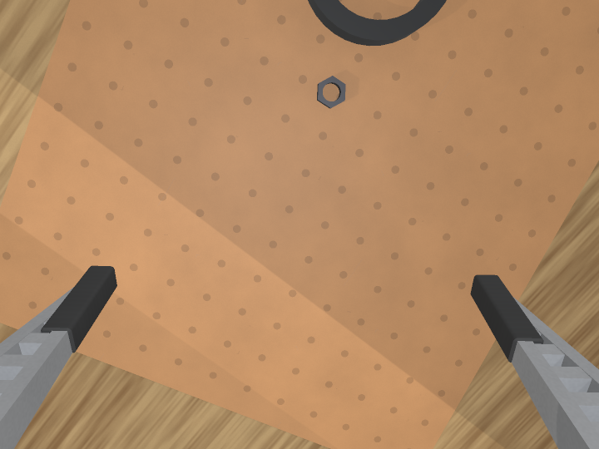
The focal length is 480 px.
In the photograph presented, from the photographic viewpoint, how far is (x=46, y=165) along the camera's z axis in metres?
0.348

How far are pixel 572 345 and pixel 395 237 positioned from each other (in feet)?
0.585

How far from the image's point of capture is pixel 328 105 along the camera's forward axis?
33.6 cm

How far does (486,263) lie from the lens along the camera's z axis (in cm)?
37.6

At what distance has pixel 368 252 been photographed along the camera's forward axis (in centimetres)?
37.0

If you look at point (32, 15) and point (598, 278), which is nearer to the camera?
point (32, 15)

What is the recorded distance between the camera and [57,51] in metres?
0.332

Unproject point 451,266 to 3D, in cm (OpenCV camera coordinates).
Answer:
(12.0, 3.3, 37.5)

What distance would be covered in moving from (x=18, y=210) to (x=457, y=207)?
1.083 feet

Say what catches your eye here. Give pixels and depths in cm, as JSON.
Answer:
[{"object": "nut", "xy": [340, 87], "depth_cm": 33.4}]

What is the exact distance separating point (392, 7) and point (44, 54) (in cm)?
24.5

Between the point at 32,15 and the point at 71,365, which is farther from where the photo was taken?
the point at 71,365

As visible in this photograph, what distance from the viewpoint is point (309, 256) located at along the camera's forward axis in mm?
369

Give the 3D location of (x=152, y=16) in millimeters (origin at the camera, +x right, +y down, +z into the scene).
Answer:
(-102, -144, 329)

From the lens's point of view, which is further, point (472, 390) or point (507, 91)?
point (472, 390)

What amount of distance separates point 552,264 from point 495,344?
0.259ft

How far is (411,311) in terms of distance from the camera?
0.382 meters

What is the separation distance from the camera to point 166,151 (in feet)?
1.145
